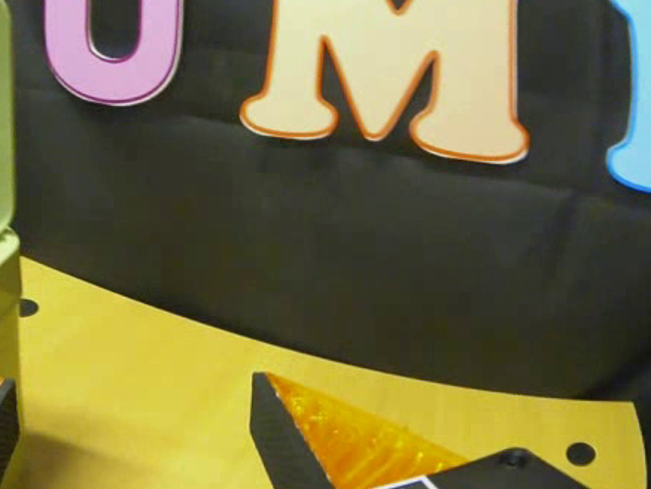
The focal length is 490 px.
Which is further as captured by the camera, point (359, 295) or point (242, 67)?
point (359, 295)

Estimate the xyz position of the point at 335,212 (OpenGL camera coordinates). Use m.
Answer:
(0.014, 0.047, -0.636)

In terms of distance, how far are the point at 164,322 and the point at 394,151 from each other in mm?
450

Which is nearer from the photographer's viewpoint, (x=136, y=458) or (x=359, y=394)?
(x=136, y=458)

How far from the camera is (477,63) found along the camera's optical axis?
0.539m

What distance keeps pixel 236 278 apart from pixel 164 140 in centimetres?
25.2

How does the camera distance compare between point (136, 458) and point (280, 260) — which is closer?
point (136, 458)

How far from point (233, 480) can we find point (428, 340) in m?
0.350

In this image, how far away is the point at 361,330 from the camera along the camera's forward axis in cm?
69.7

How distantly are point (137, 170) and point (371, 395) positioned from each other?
51.4cm

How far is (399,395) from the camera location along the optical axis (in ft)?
2.187

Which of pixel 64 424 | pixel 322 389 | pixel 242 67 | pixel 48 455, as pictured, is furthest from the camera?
pixel 322 389

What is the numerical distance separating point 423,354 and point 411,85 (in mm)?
420

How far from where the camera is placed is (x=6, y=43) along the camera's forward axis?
0.201 m

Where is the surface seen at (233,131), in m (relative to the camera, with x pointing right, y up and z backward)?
(-0.121, 0.171, -0.616)

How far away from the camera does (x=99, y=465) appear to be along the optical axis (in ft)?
1.375

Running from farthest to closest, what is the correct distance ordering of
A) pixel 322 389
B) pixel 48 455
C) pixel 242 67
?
pixel 322 389 → pixel 242 67 → pixel 48 455

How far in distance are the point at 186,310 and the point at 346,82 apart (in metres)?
0.464

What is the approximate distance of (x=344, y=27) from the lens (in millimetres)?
544

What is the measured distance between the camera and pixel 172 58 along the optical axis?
58.1cm

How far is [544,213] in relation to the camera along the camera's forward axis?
0.591m

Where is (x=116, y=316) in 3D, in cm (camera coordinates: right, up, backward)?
(-32.0, -13.7, -69.7)

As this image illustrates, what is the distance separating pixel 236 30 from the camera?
56.0 cm
